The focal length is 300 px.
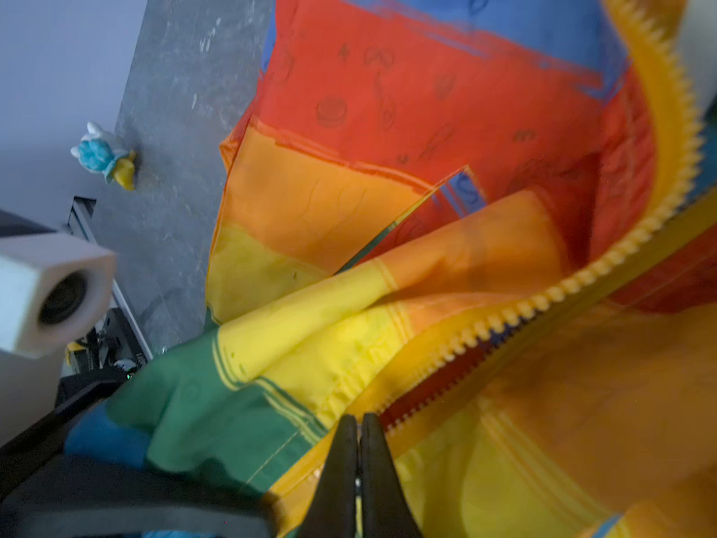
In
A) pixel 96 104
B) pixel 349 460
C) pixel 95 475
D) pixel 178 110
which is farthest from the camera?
pixel 96 104

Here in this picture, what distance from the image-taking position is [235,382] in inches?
4.53

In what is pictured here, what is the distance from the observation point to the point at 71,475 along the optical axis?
10.1 cm

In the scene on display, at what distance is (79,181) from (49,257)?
473 mm

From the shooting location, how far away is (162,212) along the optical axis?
0.310m

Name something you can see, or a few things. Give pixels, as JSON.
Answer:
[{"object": "orange-yellow zipper", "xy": [648, 233]}]

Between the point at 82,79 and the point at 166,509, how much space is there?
470 mm

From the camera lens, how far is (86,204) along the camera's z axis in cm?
44.7

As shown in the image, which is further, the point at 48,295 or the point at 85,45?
the point at 85,45

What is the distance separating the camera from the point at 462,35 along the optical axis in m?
0.103

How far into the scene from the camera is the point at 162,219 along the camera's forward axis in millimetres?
310

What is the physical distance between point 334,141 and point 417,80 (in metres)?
0.042

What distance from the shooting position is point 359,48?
121 millimetres

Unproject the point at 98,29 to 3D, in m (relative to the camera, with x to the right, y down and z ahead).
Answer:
(-0.299, -0.257, 0.337)

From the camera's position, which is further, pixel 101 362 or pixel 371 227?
pixel 101 362

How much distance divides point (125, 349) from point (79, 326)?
289 mm

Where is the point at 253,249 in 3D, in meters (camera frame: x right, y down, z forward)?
(-0.062, -0.011, 0.179)

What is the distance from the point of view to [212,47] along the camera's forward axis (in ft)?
0.868
